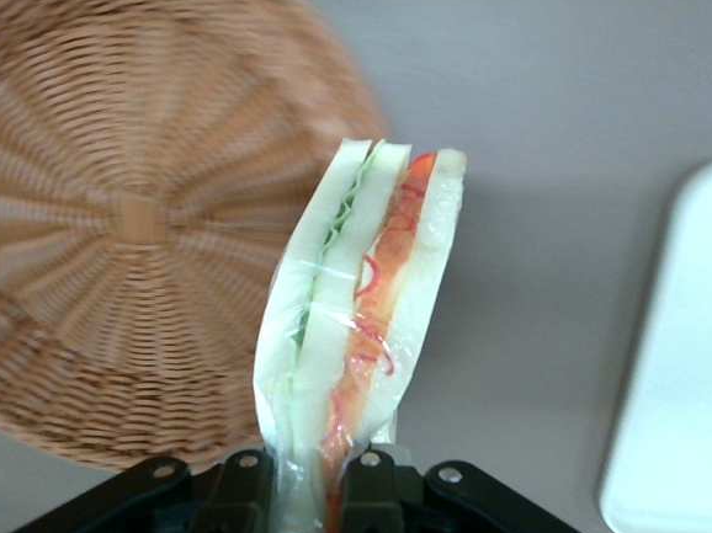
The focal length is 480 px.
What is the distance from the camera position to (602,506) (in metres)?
0.330

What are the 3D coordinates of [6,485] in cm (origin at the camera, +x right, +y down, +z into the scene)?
(-26.0, 16.3, 35.9)

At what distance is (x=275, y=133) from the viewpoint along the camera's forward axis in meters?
0.261

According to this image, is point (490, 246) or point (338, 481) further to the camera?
point (490, 246)

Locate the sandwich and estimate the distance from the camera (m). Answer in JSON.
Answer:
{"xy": [364, 324], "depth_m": 0.123}

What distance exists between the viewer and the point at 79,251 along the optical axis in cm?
29.0

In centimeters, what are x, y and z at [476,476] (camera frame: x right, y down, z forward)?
(2.7, 4.8, 10.8)

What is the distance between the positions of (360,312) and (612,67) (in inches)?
8.79

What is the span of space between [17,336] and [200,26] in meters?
0.218

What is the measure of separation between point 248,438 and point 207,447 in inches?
1.10

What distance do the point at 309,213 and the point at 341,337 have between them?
4.6cm

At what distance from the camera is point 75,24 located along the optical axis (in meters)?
0.253

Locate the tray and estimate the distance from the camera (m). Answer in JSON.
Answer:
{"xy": [695, 374], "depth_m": 0.301}

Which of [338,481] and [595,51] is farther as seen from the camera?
[595,51]

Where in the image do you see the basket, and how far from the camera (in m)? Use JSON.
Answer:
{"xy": [116, 212], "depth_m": 0.281}

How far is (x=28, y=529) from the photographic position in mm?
94

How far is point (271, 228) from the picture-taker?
0.277 m

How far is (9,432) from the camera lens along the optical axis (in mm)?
282

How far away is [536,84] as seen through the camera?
0.258 meters

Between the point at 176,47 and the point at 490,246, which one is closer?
the point at 176,47
